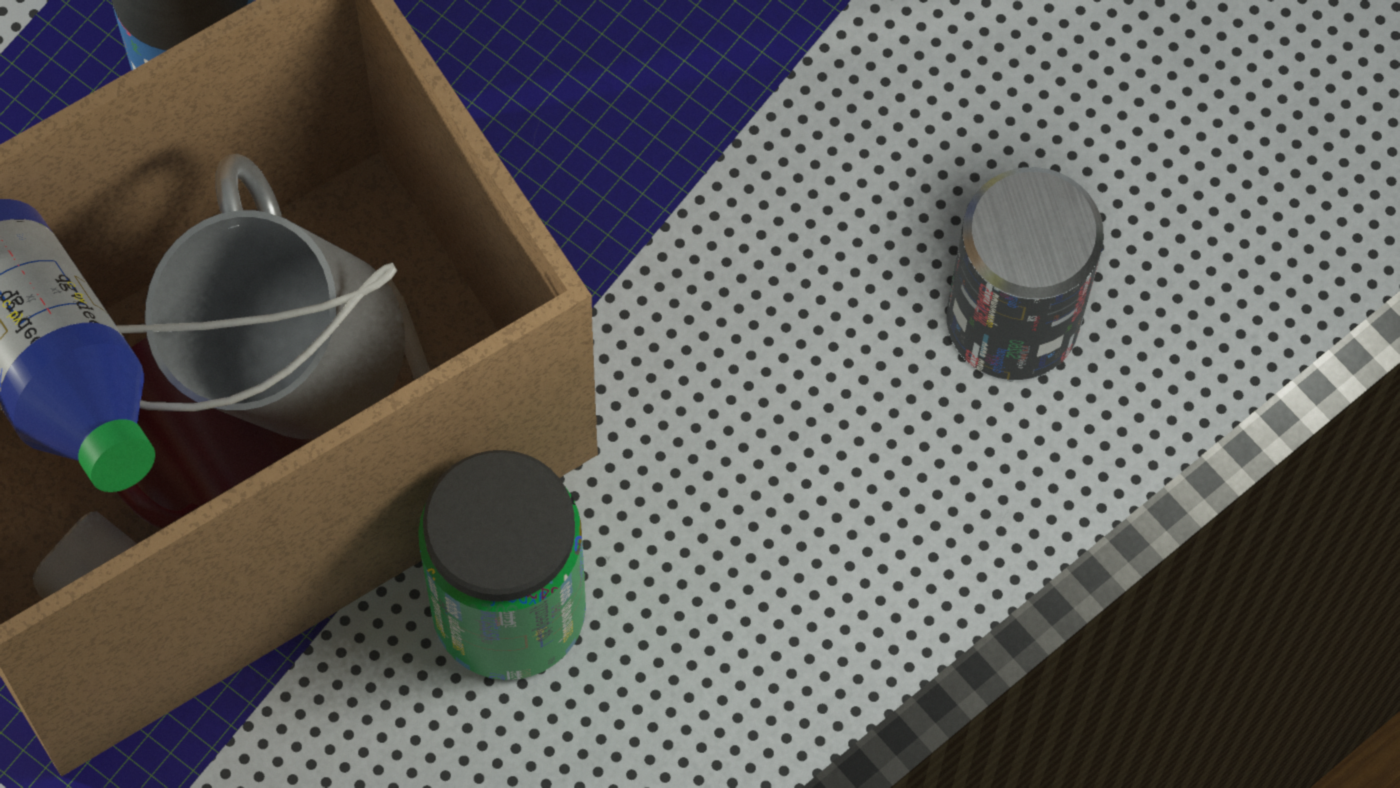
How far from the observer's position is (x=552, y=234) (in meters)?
2.048

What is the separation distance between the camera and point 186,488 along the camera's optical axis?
1923 millimetres

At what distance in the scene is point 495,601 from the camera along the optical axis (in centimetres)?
185.2

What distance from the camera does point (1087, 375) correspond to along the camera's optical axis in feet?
6.648

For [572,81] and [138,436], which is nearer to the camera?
[138,436]

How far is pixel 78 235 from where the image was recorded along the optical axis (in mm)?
1935

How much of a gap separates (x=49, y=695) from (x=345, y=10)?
0.340m

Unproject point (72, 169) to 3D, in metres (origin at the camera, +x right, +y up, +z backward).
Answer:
(-0.284, 0.102, -1.869)

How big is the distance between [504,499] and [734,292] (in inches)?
9.19

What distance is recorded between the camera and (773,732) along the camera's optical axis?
77.35 inches

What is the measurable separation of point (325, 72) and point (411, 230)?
0.131 m

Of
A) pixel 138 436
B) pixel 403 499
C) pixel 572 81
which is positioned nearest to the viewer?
pixel 138 436

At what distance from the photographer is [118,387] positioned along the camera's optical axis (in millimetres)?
1782

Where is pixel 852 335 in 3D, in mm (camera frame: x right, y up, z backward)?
(75, 29, -2032)

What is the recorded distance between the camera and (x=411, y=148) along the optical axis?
196.9 cm

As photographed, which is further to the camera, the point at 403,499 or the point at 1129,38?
the point at 1129,38

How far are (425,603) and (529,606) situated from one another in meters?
0.137

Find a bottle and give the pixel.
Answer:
(65,358)
